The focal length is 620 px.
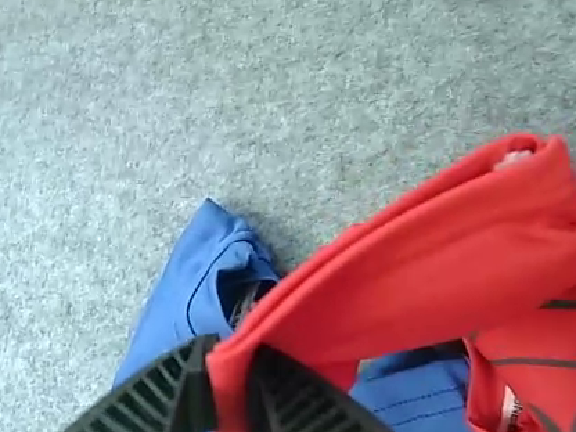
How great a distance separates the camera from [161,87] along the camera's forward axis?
1.220 feet

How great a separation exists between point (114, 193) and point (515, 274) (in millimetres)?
280

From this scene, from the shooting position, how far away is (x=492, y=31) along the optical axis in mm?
292

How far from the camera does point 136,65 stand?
385 millimetres

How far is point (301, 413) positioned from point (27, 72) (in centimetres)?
39.5

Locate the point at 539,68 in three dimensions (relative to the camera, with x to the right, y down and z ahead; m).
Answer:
(0.108, -0.063, 0.279)

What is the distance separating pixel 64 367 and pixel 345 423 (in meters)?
0.291

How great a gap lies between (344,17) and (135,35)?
0.140 meters

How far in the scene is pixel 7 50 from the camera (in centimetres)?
44.5

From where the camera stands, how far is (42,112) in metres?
0.413

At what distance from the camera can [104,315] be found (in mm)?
349

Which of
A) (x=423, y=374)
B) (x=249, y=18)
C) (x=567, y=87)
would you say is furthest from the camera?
(x=249, y=18)

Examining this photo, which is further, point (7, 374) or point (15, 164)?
point (15, 164)

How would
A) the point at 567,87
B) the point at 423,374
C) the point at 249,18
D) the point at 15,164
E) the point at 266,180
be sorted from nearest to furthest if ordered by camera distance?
1. the point at 423,374
2. the point at 567,87
3. the point at 266,180
4. the point at 249,18
5. the point at 15,164

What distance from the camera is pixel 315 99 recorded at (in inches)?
12.75

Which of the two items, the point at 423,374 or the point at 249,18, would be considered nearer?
the point at 423,374

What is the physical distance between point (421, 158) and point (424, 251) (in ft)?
0.548

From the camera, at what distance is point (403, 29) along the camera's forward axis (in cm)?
31.1

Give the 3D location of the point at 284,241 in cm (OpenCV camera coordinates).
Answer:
(-0.2, 1.3, 31.1)

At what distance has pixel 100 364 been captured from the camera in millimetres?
342

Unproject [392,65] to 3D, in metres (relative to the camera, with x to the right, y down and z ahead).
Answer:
(0.050, -0.073, 0.309)

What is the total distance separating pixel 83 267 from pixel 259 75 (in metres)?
0.152

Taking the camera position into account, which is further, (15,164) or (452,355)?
(15,164)
